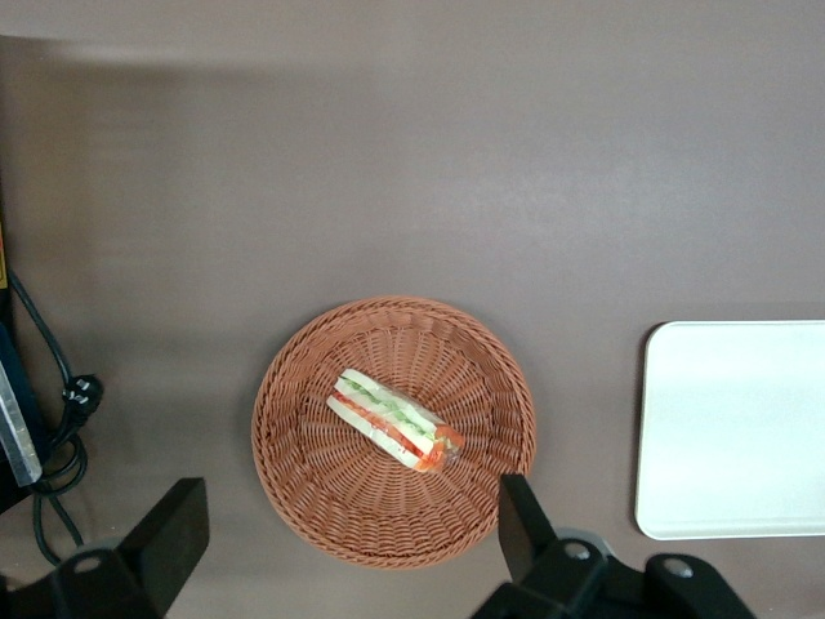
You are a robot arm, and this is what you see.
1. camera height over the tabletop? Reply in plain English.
The lens's height over the tabletop is 55.2 centimeters.
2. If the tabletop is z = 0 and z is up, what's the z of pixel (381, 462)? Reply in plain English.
Measured up from the tabletop, pixel (381, 462) is at 1.7 centimeters.
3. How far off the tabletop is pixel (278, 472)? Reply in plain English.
Relative to the tabletop, the height of pixel (278, 472) is 4.6 centimeters.
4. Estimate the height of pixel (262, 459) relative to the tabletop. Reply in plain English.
Pixel (262, 459) is 5.6 centimeters above the tabletop.
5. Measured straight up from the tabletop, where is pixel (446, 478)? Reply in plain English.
Pixel (446, 478) is 1.7 centimeters above the tabletop.
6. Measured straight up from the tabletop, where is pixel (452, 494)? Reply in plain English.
Pixel (452, 494) is 1.9 centimeters above the tabletop.
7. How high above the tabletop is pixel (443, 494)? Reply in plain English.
Measured up from the tabletop, pixel (443, 494) is at 1.8 centimeters.
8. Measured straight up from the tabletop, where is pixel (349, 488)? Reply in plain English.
Relative to the tabletop, the height of pixel (349, 488) is 1.6 centimeters.
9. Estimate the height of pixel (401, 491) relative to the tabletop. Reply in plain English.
Relative to the tabletop, the height of pixel (401, 491) is 1.7 centimeters.
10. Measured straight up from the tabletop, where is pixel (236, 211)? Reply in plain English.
Pixel (236, 211) is 0.0 centimeters above the tabletop.
